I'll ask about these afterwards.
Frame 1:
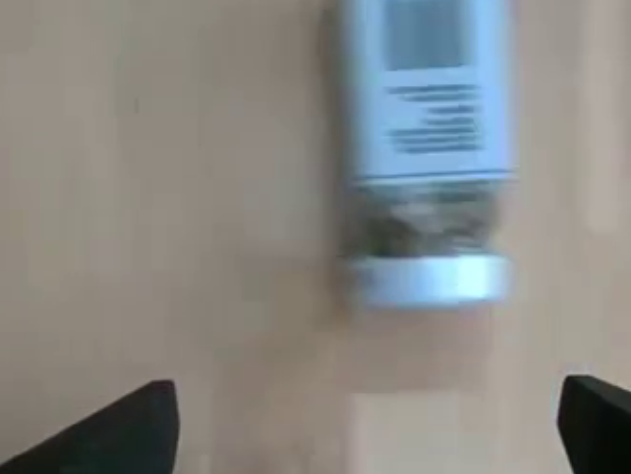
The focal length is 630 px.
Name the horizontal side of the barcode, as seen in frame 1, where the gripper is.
Left.
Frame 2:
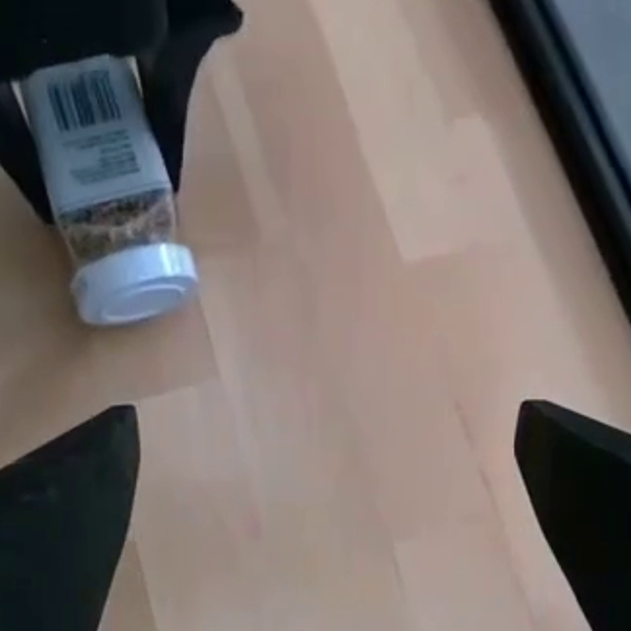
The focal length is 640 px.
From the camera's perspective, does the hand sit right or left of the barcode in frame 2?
Right.
